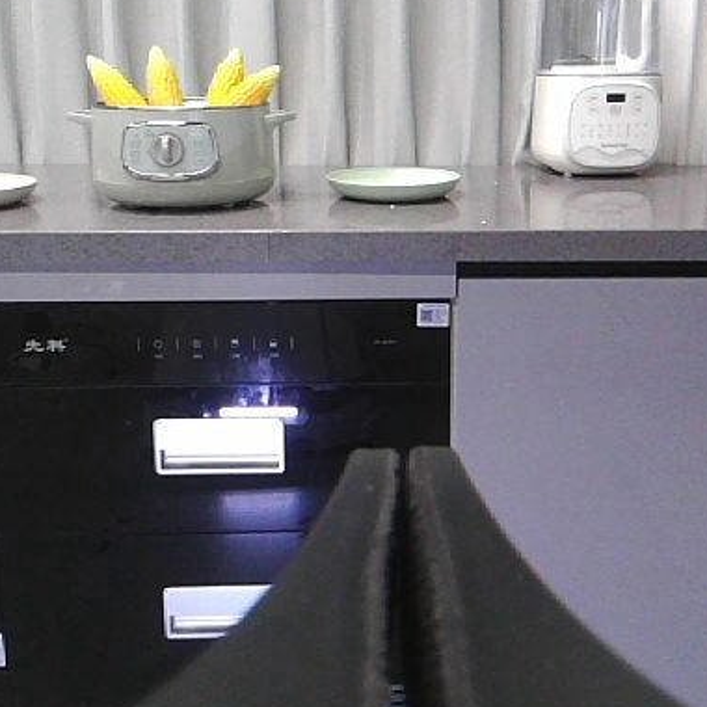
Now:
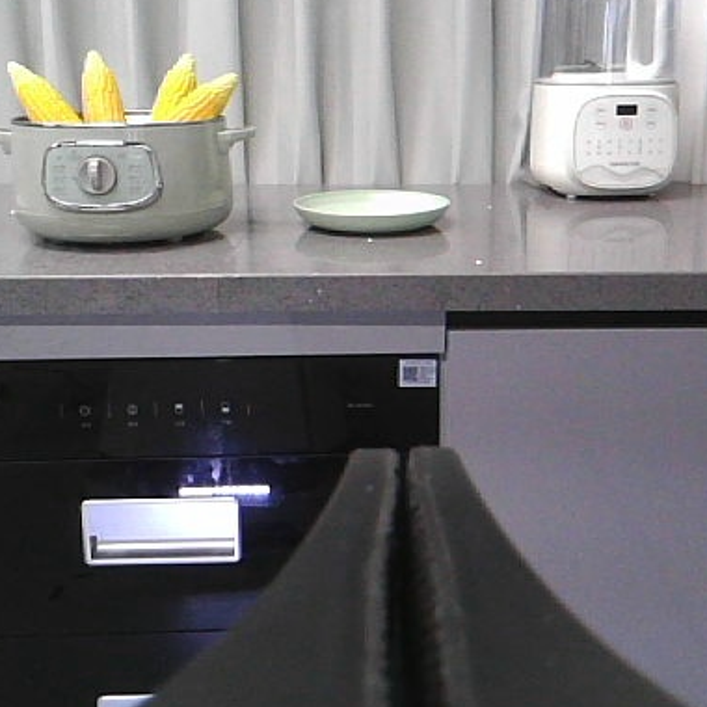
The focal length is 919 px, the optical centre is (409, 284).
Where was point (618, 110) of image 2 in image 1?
[608, 98]
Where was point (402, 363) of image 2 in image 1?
[420, 307]
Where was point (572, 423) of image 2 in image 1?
[562, 357]
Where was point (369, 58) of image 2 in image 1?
[390, 53]
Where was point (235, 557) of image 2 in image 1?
[280, 469]
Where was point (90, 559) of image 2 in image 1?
[160, 469]
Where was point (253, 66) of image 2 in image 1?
[287, 59]
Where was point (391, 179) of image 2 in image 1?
[409, 160]
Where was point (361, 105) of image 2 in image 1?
[383, 94]
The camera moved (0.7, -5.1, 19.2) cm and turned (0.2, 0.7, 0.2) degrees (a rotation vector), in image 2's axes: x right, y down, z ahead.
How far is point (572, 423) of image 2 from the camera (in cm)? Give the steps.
In image 1: (562, 357)
Lens distortion: small
Corrected for the turn = (562, 357) rotated by (-0.2, -0.7, -0.2) degrees = (551, 360)
Disparity in y = 360 − 423 = -63 px
Pixels from centre = 360 − 284 = 76 px
Depth = (focal length × move down − pixels from centre × move ahead) ÷ disparity = (919 × (-5.1) − 76 × 19.2) ÷ (-63) = (-4686.9 − 1459.2) ÷ (-63) = -6146.1 ÷ (-63) = 97.6 cm
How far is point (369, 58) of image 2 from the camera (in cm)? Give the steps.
In image 1: (390, 53)
Lens distortion: small
Corrected for the turn = (390, 53) rotated by (-0.2, -0.7, -0.2) degrees = (378, 56)
Disparity in x = 378 − 369 = 9 px, too small to triangulate
Depth ≈ 147.8 cm
